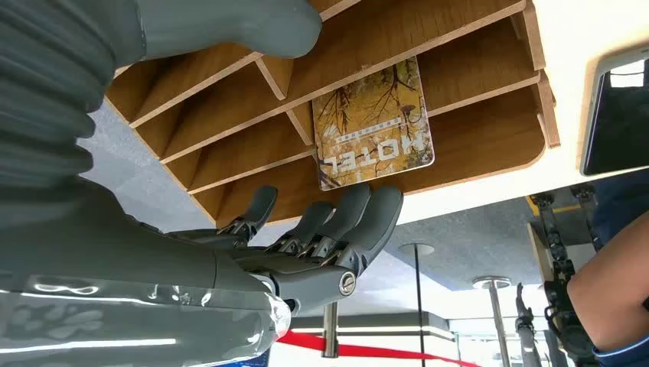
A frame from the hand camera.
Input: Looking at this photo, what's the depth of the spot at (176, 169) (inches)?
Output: Depth: 8.1 inches.
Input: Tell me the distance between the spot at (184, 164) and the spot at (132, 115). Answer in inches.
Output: That's roughly 1.7 inches.
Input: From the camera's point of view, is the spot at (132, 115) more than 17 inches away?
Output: No.
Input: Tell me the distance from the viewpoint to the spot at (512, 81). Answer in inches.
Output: Somewhere near 4.8 inches.
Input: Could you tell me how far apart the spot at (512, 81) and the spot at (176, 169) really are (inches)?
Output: Somewhere around 7.3 inches.
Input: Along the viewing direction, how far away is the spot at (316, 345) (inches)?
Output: Estimated at 37.7 inches.
